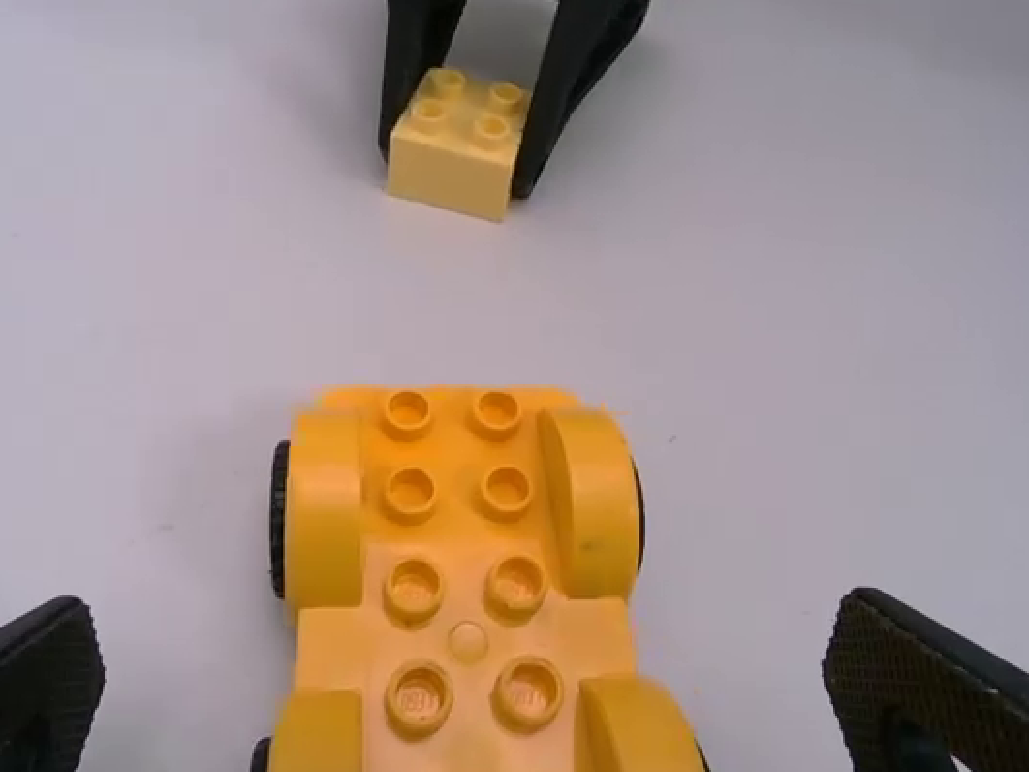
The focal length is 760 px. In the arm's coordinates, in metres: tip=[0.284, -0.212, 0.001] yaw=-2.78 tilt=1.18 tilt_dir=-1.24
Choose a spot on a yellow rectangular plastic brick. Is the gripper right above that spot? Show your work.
Yellow rectangular plastic brick: pixel (460, 532)
Spot straight below the gripper: (457, 686)
Gap right in the picture ≈ 0.000 m
Gap up in the picture ≈ 0.026 m
Picture right, in the arm's axes = (cos(yaw), sin(yaw)) = (cos(-2.78), sin(-2.78)) = (-0.935, -0.354)
Picture up, in the arm's axes = (-sin(yaw), cos(yaw)) = (0.354, -0.935)
Move = gap right · picture right + gap up · picture up = 0.000 · (-0.935, -0.354) + 0.026 · (0.354, -0.935) = (0.009, -0.024) m
New position = tip + move = (0.284, -0.212) + (0.009, -0.024) = (0.293, -0.236) m
Distance to move = √(0.009² + (-0.024)²) = 0.026 m
Lined up (within 0.02 m)? 0.026 ≥ 0.02, so no
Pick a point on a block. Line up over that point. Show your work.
Block: pixel (456, 138)
Spot straight below the gripper: (457, 686)
Gap right in the picture ≈ -0.001 m
Gap up in the picture ≈ 0.134 m
Picture right, in the arm's axes = (cos(yaw), sin(yaw)) = (cos(-2.78), sin(-2.78)) = (-0.935, -0.354)
Picture up, in the arm's axes = (-sin(yaw), cos(yaw)) = (0.354, -0.935)
Move = gap right · picture right + gap up · picture up = -0.001 · (-0.935, -0.354) + 0.134 · (0.354, -0.935) = (0.048, -0.125) m
New position = tip + move = (0.284, -0.212) + (0.048, -0.125) = (0.332, -0.337) m
Distance to move = √(0.048² + (-0.125)²) = 0.134 m
Lined up before moving (within 0.02 m)? 0.134 ≥ 0.02, so no
